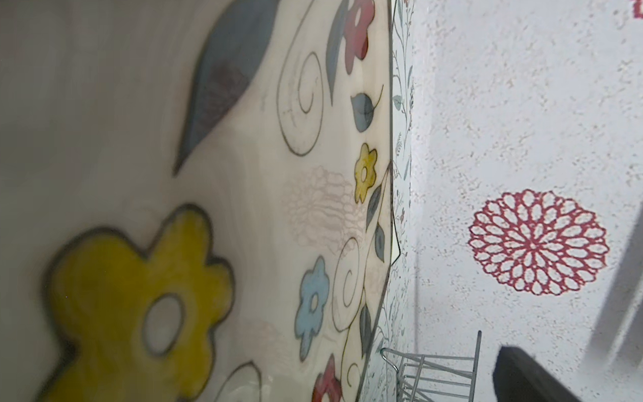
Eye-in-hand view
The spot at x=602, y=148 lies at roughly 36.3 centimetres from the camera.
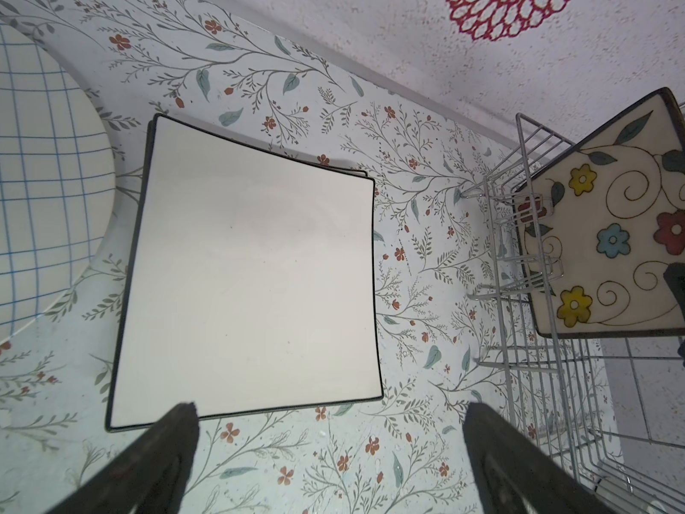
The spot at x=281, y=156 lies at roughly 28.3 centimetres from the camera.
